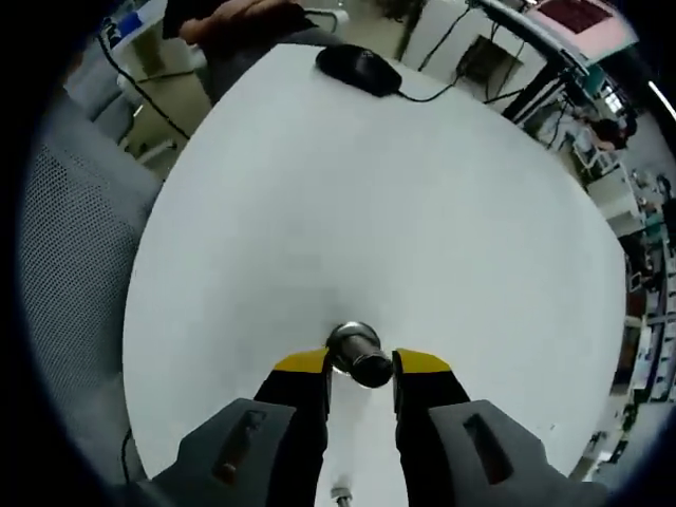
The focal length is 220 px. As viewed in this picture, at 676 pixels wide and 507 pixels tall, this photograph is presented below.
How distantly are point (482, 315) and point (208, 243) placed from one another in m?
0.246

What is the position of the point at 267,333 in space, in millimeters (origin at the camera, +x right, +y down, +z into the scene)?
(-61, 58, 145)

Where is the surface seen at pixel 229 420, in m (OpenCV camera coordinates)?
(-0.036, 0.049, 0.044)

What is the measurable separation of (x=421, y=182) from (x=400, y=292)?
10.4 centimetres

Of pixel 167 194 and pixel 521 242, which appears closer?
pixel 167 194

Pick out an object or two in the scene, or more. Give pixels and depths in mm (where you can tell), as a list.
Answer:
- white table (423,211): 189 mm
- washer (359,355)

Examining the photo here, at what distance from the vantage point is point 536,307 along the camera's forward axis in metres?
0.197

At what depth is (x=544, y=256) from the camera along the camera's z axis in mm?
216

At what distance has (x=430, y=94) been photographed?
9.21 inches

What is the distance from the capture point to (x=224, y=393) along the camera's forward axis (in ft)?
0.418

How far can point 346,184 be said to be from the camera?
0.595ft

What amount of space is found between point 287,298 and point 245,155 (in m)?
0.131

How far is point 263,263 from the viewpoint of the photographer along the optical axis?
6.14 inches

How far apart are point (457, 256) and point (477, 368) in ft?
0.365

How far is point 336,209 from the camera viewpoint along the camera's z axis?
6.88 inches

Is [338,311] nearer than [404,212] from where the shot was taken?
Yes

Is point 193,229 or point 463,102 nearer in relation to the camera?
point 193,229

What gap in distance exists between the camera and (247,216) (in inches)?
6.34
